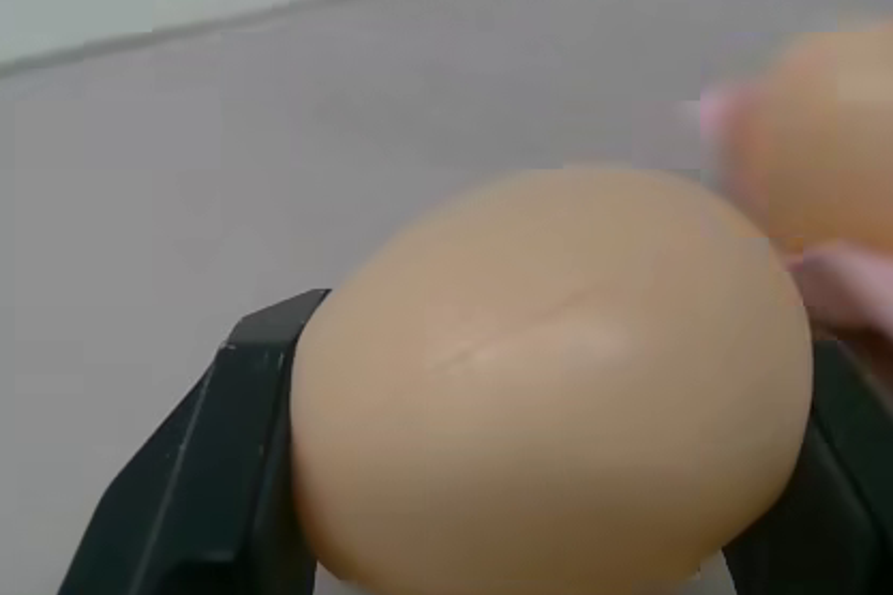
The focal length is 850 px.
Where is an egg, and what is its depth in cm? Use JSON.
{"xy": [551, 394], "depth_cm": 6.3}
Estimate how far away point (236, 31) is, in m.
0.200
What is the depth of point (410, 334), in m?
0.067
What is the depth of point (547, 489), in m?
0.064
